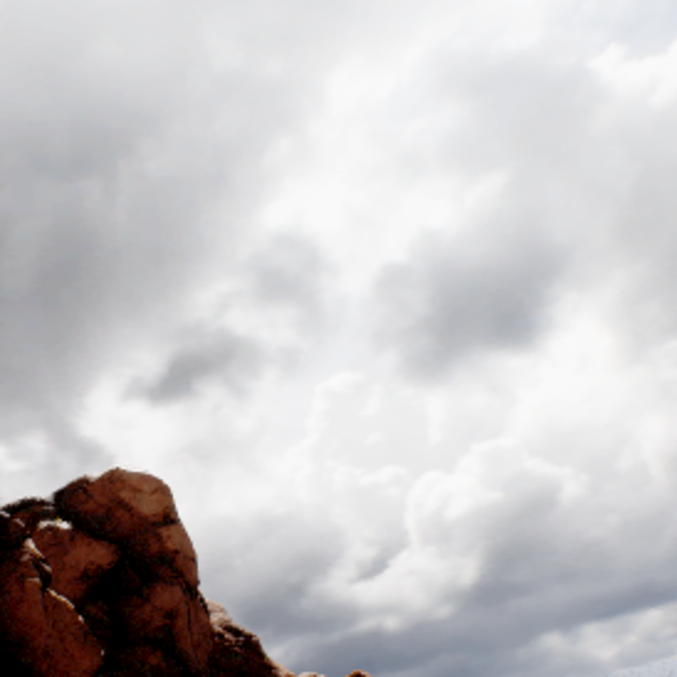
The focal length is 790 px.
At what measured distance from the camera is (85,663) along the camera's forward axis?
1469 cm

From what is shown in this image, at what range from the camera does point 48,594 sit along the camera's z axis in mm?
14881

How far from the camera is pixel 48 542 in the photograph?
22.0m

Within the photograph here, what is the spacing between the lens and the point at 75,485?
2504cm

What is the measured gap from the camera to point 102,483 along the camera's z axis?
24763 mm

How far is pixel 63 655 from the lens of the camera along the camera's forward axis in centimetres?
1434
